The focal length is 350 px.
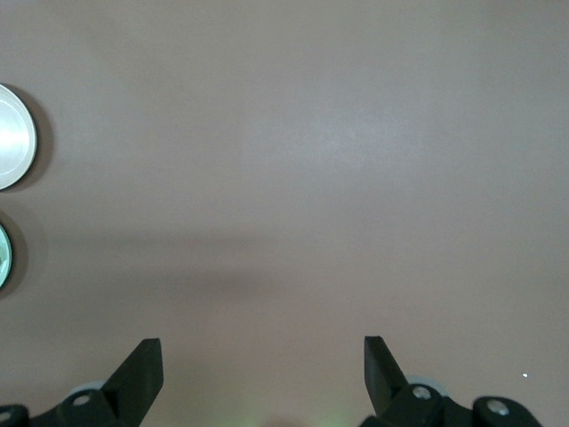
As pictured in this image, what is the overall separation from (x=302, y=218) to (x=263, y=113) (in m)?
0.203

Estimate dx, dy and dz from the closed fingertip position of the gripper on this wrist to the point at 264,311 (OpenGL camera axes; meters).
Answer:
(-0.032, -0.126, -0.496)

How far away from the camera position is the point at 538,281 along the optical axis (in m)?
0.652

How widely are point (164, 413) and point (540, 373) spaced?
75.2 centimetres

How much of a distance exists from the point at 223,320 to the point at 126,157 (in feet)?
1.164

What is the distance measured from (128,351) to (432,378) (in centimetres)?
60.1

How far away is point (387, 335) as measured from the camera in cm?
66.5

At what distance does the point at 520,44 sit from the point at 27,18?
0.874 meters

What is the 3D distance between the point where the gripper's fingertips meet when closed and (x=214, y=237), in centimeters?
49.6

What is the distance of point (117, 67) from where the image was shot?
61.2cm

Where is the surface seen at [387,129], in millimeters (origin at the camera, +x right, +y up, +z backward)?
(182, 155, -623)

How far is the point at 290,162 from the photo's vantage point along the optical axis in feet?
2.065

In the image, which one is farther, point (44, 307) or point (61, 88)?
point (44, 307)

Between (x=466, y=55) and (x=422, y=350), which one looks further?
(x=422, y=350)

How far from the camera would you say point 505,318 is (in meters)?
0.660

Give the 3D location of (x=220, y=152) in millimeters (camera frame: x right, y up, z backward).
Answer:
(-122, 114, -627)

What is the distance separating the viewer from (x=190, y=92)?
2.022 feet

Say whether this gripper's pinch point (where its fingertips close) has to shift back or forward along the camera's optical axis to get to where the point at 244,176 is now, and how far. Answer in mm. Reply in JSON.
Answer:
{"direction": "forward", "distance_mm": 468}

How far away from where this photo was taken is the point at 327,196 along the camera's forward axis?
636mm

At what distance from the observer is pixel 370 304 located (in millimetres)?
658

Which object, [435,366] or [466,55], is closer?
[466,55]

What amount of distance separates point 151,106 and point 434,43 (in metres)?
0.518

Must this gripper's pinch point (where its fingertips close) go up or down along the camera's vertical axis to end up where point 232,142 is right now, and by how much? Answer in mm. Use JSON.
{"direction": "up", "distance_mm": 191}

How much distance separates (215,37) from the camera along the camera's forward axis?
23.87 inches

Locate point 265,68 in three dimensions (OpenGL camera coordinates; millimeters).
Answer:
(-38, 262, -612)
